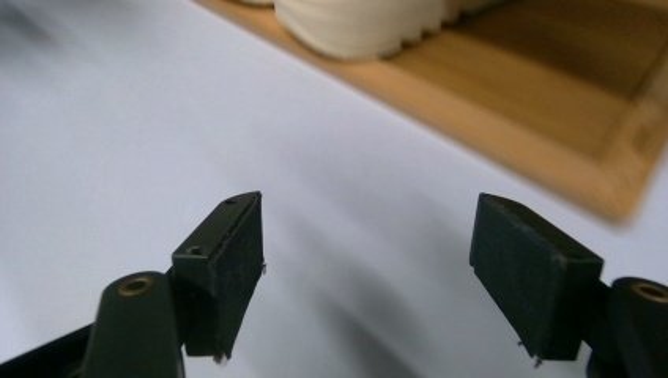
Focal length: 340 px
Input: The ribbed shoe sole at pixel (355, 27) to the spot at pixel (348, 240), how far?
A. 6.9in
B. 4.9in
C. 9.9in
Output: B. 4.9in
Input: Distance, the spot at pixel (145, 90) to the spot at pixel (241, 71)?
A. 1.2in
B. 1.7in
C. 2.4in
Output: C. 2.4in
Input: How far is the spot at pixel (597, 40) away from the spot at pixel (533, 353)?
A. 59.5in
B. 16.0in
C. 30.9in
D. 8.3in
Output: D. 8.3in
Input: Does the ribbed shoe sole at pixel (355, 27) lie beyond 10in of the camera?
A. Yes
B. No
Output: B. No
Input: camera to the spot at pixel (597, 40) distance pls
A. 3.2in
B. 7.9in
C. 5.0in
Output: B. 7.9in
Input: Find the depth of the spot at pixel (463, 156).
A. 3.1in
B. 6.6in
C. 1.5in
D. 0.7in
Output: B. 6.6in
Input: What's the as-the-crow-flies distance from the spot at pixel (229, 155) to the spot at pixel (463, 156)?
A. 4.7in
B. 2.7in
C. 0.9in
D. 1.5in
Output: A. 4.7in
